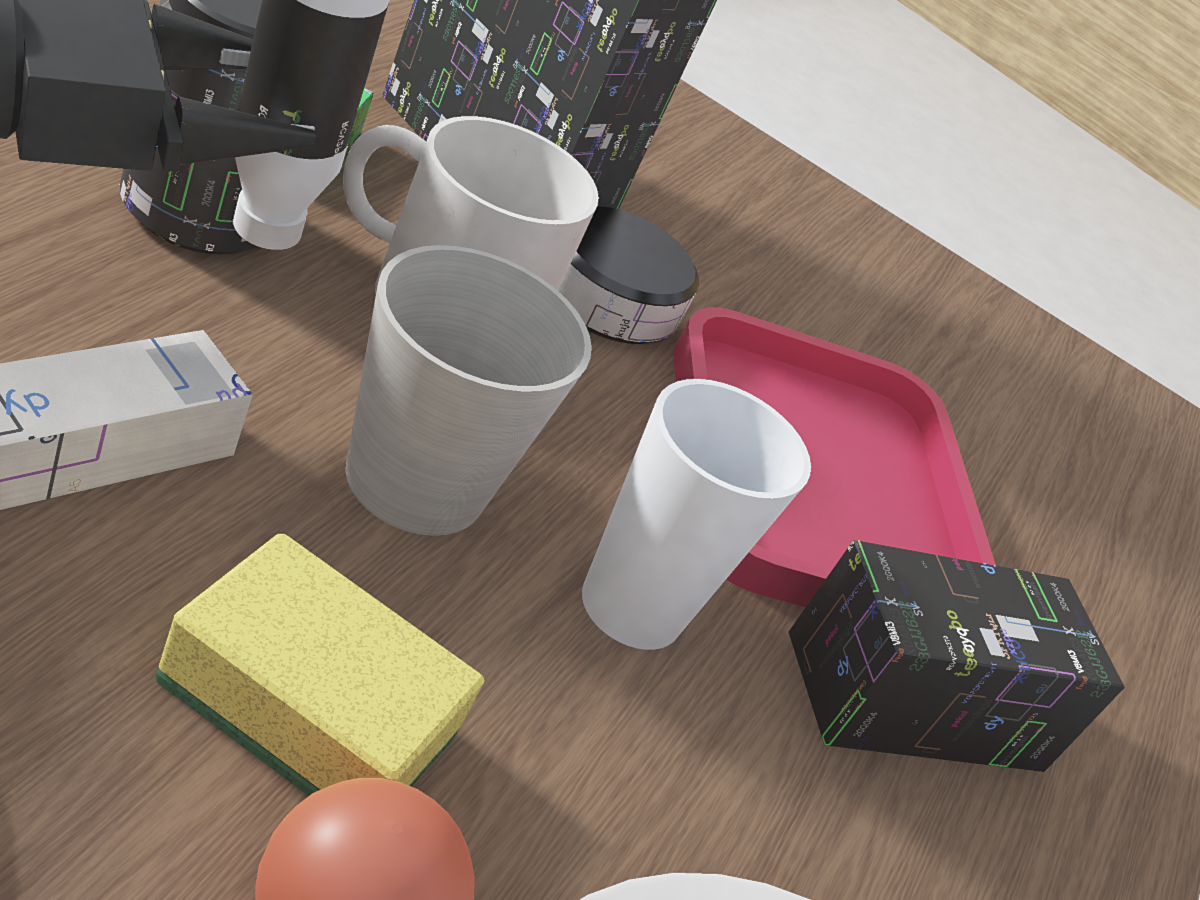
Which lies at the greater depth: the box at 950,659 or the can at 629,278?
Answer: can
Which is nearer to the camera, would you say: the spot at pixel 601,238 or the spot at pixel 13,27?
Answer: spot at pixel 13,27
From this vantage point, how far off is the cup at 445,415? Give it in centimeters. Leave out the unit.
Answer: 57.0
Tell me the distance between the cup at 445,415 and the can at 629,278. Give it in centimeters. Leave out the unit.
Answer: 23.2
Can you tell me whether the spot at pixel 448,323 or the spot at pixel 704,55 is closer to the camera?
Answer: spot at pixel 448,323
Depth-wise, the bottle at 307,89 or the spot at pixel 962,189: which comes first?
Answer: bottle at 307,89
